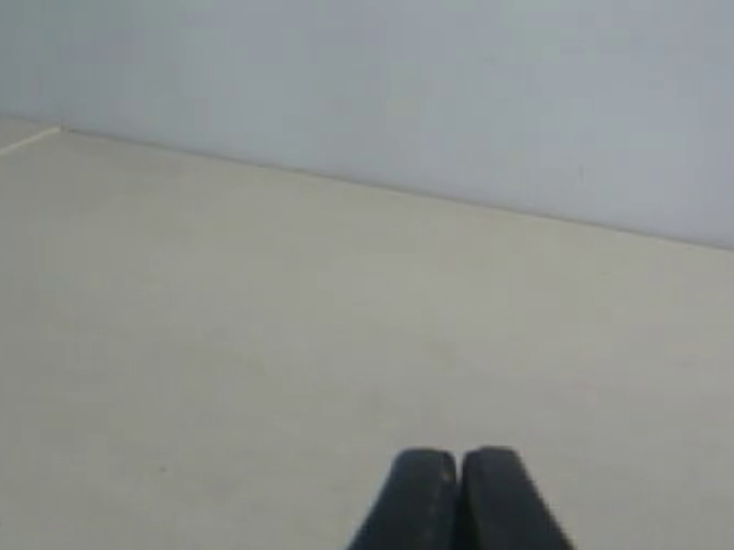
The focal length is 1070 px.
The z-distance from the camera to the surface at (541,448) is 58.9 cm.
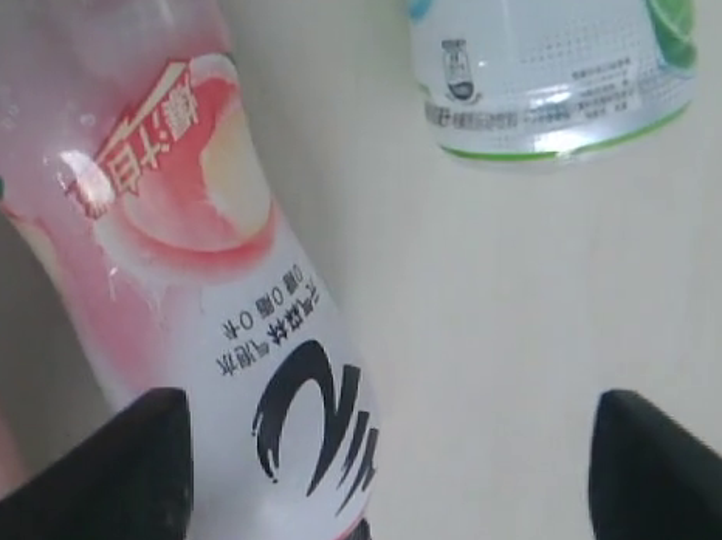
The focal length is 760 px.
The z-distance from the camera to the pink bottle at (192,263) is 16.8 cm.
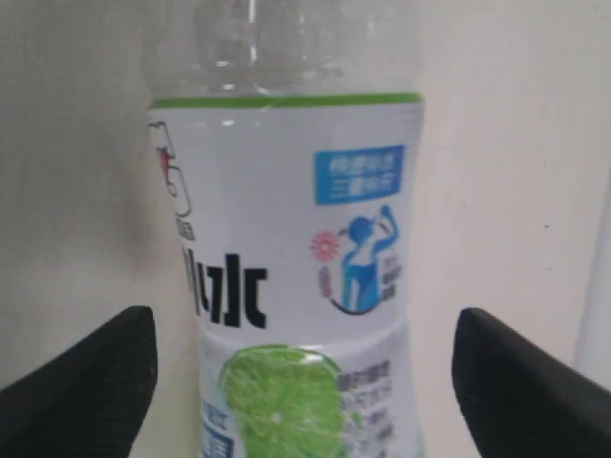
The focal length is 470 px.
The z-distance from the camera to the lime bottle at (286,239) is 10.2 cm.
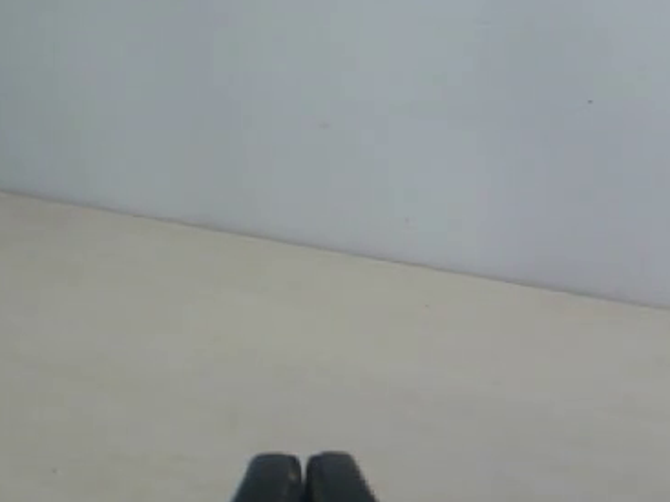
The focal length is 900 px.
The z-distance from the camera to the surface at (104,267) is 86.6 cm.
